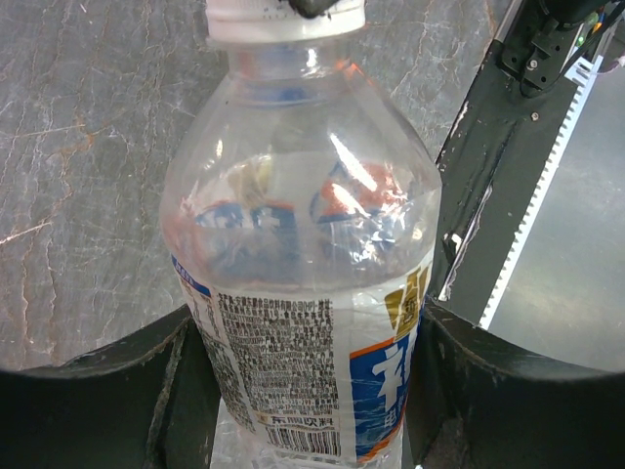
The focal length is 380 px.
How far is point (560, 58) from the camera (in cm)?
41.3
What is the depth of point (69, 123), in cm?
32.9
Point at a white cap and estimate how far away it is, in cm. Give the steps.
Location: (244, 21)
Endpoints: (208, 21), (364, 21)
Size in pixels = 364 - 208 = 156 px
Physical size ≈ 3.1 cm
Distance = focal length × physical size / size in pixels = 380 × 3.1 / 156 = 7.6 cm
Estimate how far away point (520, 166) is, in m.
0.411
